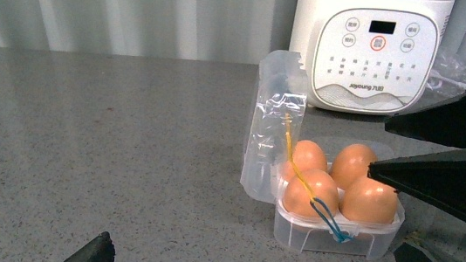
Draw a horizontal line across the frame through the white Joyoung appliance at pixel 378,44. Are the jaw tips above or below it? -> below
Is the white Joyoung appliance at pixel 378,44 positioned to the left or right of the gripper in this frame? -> right
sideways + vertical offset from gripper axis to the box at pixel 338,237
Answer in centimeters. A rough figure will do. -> 8 right / 11 down
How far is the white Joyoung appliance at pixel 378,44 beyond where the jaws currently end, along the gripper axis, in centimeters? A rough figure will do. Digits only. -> 40
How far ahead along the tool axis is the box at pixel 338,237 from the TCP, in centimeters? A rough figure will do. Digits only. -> 13
